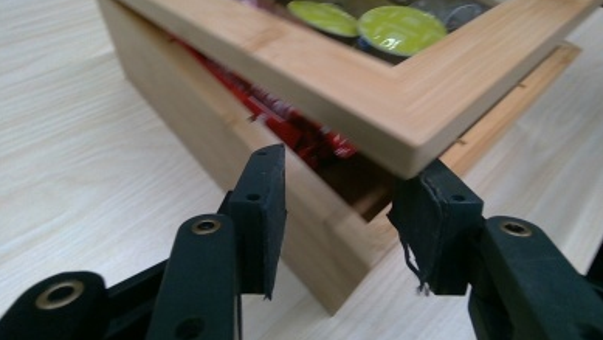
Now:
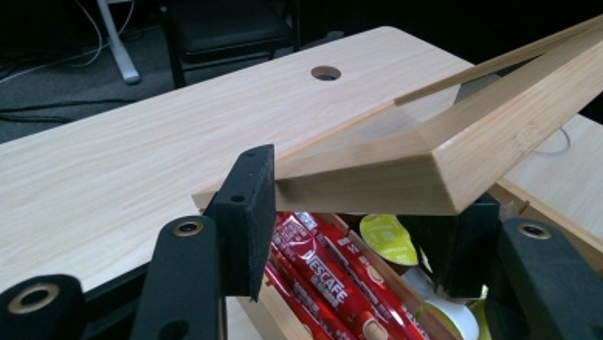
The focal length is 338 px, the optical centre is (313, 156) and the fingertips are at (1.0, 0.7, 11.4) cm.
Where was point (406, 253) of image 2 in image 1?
[340, 27]
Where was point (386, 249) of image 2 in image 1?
[316, 20]
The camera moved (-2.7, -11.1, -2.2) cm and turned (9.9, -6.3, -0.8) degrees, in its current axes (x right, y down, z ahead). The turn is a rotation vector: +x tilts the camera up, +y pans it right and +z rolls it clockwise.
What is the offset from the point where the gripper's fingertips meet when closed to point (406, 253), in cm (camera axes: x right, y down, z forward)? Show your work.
Same point in image 1: (340, 27)
Lens distortion: small
Without the rotation = (340, 27) rotated by (-9.9, 6.3, 0.8) degrees = (377, 90)
Parallax in y = 90 - 253 = -163 px
Pixels from centre = 90 - 156 = -66 px
Depth = (focal length · move down - pixels from centre · move ahead) / parallax = (338 · (-11.1) - (-66) · (-2.2)) / (-163) = (-3751.8 - 145.2) / (-163) = -3897 / (-163) = 23.9 cm
Right of the camera = (x - centre x) · depth / focal length = (406 - 313) · 23.9 / 338 = 6.6 cm
Down from the camera = (y - centre y) · depth / focal length = (253 - 156) · 23.9 / 338 = 6.9 cm
Offset = (right, down, depth) - fingertips = (6.6, 6.9, 23.9) - (1.0, 0.7, 11.4) = (5.6, 6.2, 12.5) cm
Between the fingers? no
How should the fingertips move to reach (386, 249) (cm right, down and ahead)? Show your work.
Same point in image 1: (316, 20)
Lens distortion: small
Without the rotation = (316, 20) rotated by (-9.9, 6.3, 0.8) degrees = (354, 84)
Parallax in y = 84 - 249 = -165 px
Pixels from centre = 84 - 156 = -72 px
Depth = (focal length · move down - pixels from centre · move ahead) / parallax = (338 · (-11.1) - (-72) · (-2.2)) / (-165) = (-3751.8 - 158.4) / (-165) = -3910.2 / (-165) = 23.7 cm
Right of the camera = (x - centre x) · depth / focal length = (386 - 313) · 23.7 / 338 = 5.1 cm
Down from the camera = (y - centre y) · depth / focal length = (249 - 156) · 23.7 / 338 = 6.5 cm
Offset = (right, down, depth) - fingertips = (5.1, 6.5, 23.7) - (1.0, 0.7, 11.4) = (4.1, 5.8, 12.3) cm
Between the fingers? no
